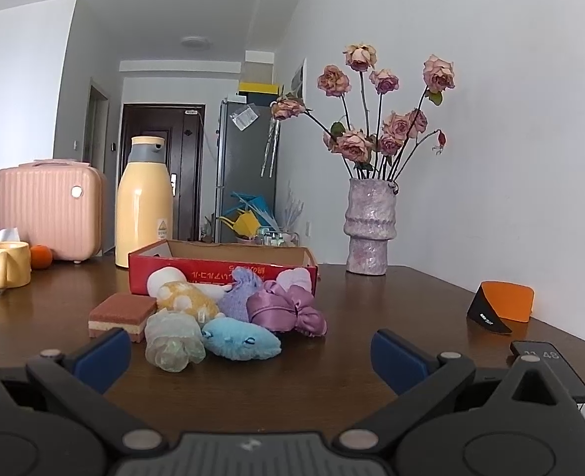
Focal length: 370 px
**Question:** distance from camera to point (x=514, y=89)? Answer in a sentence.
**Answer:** From where the picture was taken, point (x=514, y=89) is about 25.4 inches away.

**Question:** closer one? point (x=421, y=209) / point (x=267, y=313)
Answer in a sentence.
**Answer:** For point (x=421, y=209) versus point (x=267, y=313), closer to the camera is point (x=267, y=313).

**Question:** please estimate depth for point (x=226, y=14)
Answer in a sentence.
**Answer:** Point (x=226, y=14) is at a depth of 121.9 inches.

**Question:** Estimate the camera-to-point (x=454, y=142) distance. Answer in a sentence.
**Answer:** The distance between the lens and point (x=454, y=142) is 35.1 inches.

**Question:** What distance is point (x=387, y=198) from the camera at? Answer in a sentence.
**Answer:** Along the camera's viewing axis, point (x=387, y=198) is 35.3 inches out.

